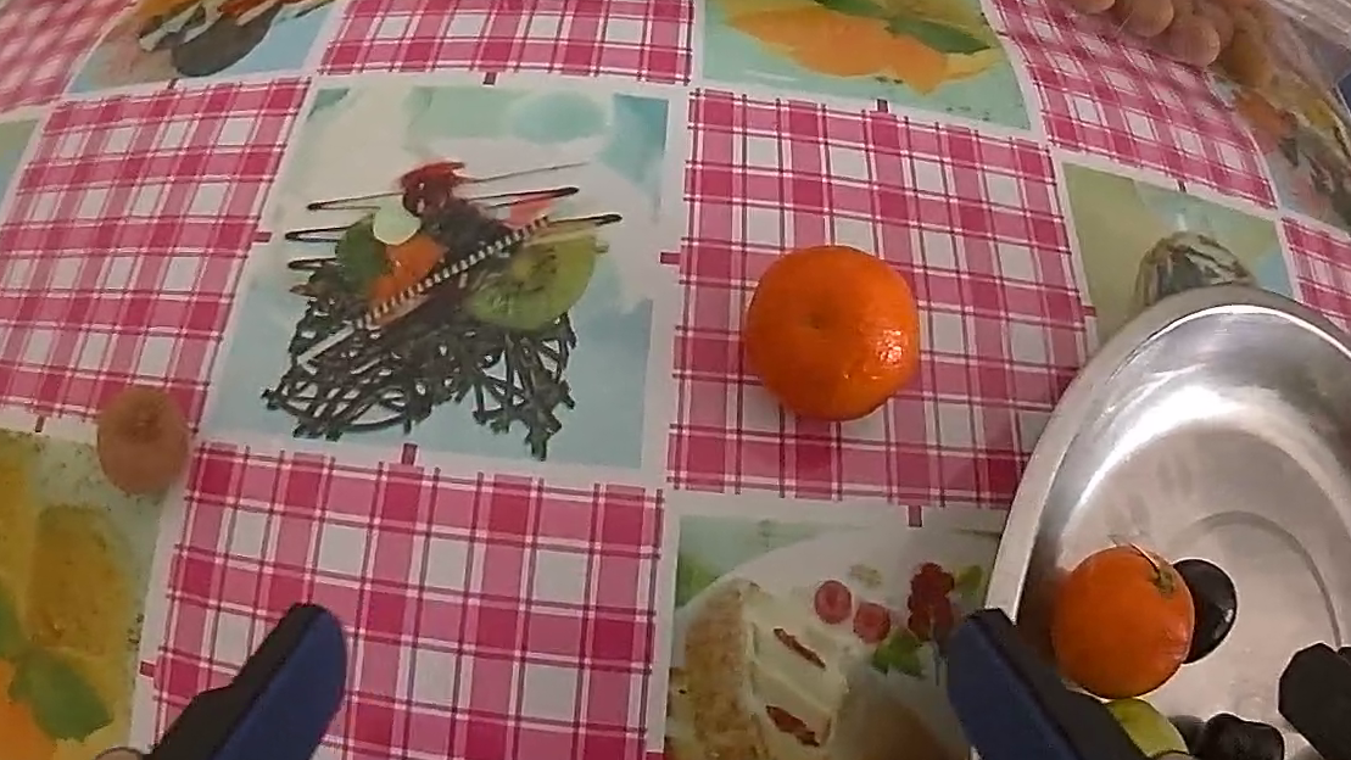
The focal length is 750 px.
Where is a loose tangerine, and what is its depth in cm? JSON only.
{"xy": [830, 331], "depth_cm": 15.3}
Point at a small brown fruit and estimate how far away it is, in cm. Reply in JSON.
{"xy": [141, 435], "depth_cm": 15.0}
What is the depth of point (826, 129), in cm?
21.3
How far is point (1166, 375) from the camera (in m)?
0.170
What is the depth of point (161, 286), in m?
0.187
